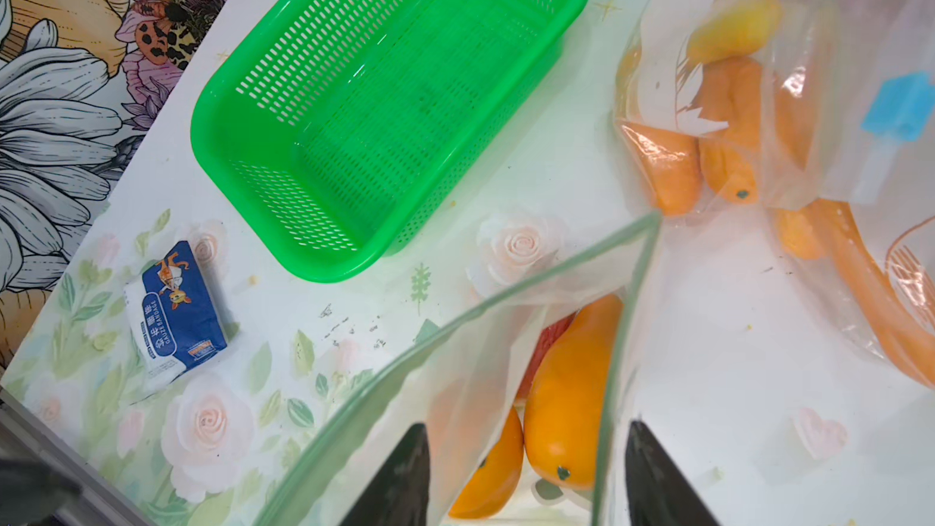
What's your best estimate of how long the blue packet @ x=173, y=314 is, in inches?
Around 4.4 in
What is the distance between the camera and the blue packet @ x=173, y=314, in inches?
Around 16.1 in
